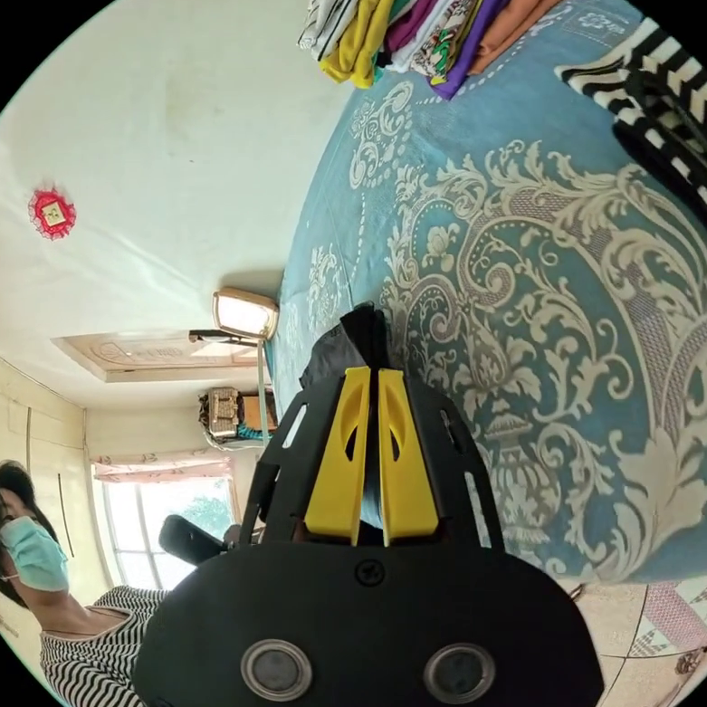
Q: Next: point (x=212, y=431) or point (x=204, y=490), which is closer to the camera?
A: Point (x=212, y=431) is the nearer one.
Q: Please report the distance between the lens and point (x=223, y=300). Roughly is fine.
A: 118 cm, roughly.
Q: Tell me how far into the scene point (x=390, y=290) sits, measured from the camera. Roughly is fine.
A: 34 cm from the camera.
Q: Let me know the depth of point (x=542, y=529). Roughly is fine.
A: I'd estimate 12 cm.
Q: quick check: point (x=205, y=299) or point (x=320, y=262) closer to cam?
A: The nearer one is point (x=320, y=262).
